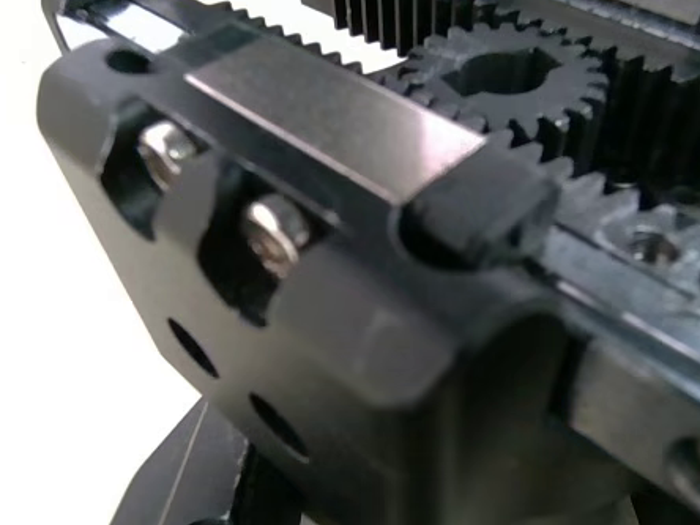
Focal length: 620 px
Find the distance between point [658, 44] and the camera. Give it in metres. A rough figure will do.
around 0.06 metres
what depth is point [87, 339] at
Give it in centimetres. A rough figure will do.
around 11 centimetres
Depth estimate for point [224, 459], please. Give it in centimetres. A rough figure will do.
around 6 centimetres
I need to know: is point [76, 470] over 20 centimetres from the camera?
no
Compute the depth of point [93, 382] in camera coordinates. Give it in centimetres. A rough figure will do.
around 10 centimetres
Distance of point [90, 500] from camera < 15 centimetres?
yes
